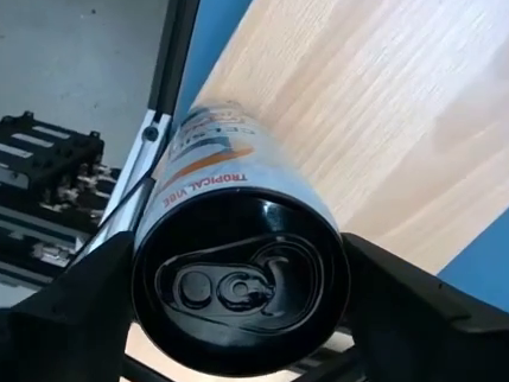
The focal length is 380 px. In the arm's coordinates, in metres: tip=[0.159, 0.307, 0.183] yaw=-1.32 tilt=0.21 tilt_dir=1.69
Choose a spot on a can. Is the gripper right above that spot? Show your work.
Can: at (241, 280)
Spot straight below the gripper: (242, 249)
Offset right in the image ≈ 0.002 m
Offset up in the image ≈ 0.003 m
Image right, in the arm's axes = (cos(yaw), sin(yaw)) = (cos(-1.32), sin(-1.32)) = (0.248, -0.969)
Image up, in the arm's axes = (-sin(yaw), cos(yaw)) = (0.969, 0.248)
Move = offset right × image right + offset up × image up = 0.002 × (0.248, -0.969) + 0.003 × (0.969, 0.248) = (0.003, -0.001) m
Goal = tip + move = (0.159, 0.307) + (0.003, -0.001) = (0.162, 0.306) m
Distance to move = √(0.003² + (-0.001)²) = 0.003 m
Lined up (within 0.02 m)? 0.003 < 0.02, so yes
